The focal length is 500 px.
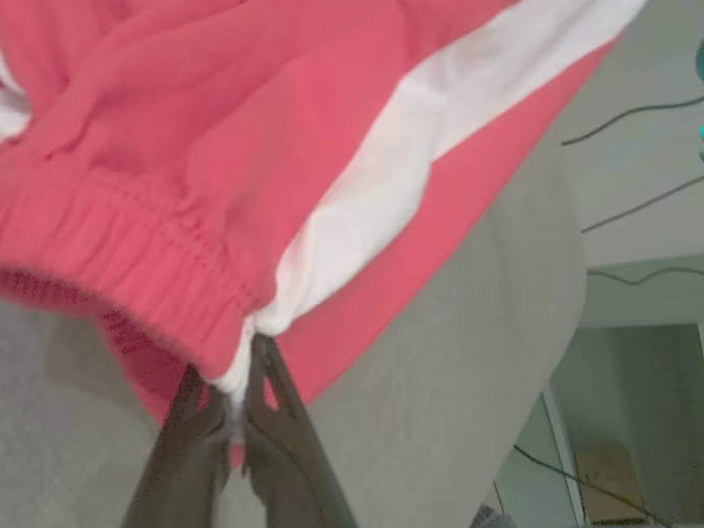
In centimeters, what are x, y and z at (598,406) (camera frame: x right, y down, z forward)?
(50.4, 30.0, 115.2)

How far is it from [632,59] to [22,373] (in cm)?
106.6

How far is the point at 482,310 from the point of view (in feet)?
1.243

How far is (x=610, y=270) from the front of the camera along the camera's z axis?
101.0 centimetres

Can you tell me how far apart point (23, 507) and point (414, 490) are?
0.218 metres

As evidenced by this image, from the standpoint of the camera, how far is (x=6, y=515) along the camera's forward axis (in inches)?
4.67

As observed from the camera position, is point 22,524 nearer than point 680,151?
Yes

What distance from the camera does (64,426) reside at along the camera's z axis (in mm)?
135

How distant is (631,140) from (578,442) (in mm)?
631

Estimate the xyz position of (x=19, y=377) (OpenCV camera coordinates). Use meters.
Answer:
(-0.095, 0.033, 0.127)

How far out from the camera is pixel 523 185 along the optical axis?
47.0cm

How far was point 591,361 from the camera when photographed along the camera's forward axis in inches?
44.18

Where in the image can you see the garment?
(195,115)

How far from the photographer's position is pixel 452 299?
0.337 meters

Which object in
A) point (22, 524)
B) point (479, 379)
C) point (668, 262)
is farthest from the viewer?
point (668, 262)

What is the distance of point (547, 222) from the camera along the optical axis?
20.68 inches

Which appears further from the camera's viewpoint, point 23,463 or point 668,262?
point 668,262
